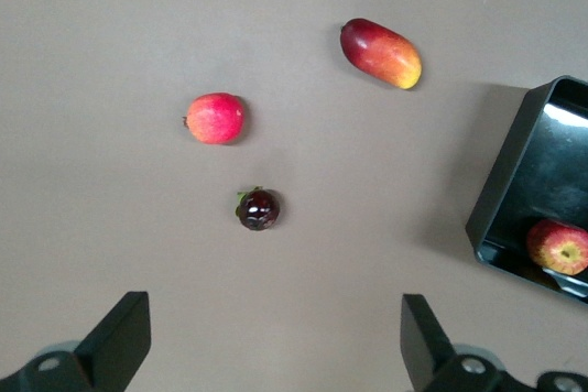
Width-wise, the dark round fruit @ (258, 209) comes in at 6.1 cm.
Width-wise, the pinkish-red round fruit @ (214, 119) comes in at 8.3 cm.
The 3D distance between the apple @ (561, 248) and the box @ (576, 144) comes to 14.8 cm.
